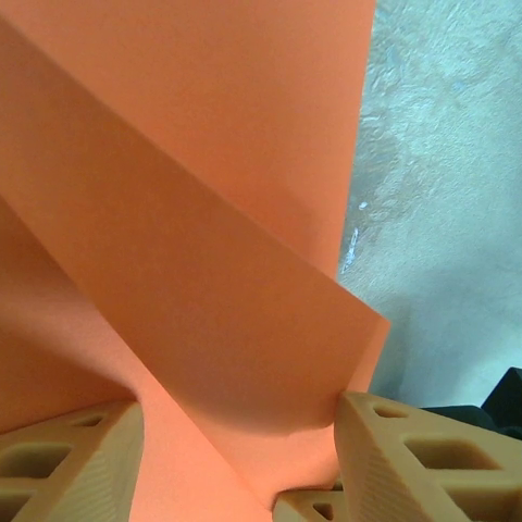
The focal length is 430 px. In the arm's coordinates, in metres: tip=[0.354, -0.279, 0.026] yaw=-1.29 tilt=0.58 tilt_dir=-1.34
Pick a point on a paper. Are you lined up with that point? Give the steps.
Paper: at (158, 216)
Where the gripper would land: (233, 413)
Error right in the picture ~ -0.012 m
Error up in the picture ~ 0.047 m
Picture right, in the arm's axes = (cos(yaw), sin(yaw)) = (cos(-1.29), sin(-1.29)) = (0.277, -0.961)
Picture up, in the arm's axes = (-sin(yaw), cos(yaw)) = (0.961, 0.277)
Move = error right * picture right + error up * picture up = -0.012 * (0.277, -0.961) + 0.047 * (0.961, 0.277) = (0.042, 0.025) m
Goal = tip + move = (0.354, -0.279) + (0.042, 0.025) = (0.396, -0.254) m
Length of the move = sqrt(0.042**2 + 0.025**2) = 0.049 m
Lined up (within 0.02 m)? 0.049 >= 0.02, so no
